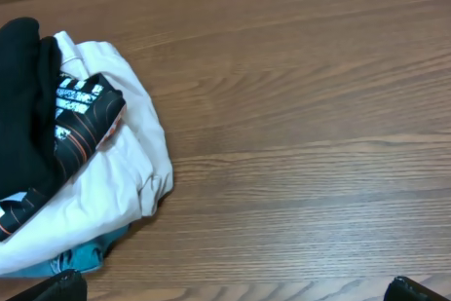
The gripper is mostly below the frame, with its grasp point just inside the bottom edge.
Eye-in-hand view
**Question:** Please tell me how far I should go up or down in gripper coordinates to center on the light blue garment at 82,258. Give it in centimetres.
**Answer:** 14.9cm down

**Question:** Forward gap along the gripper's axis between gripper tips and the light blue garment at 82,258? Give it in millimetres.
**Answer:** 185mm

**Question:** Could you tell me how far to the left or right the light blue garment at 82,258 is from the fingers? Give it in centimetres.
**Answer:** 16.1cm to the left

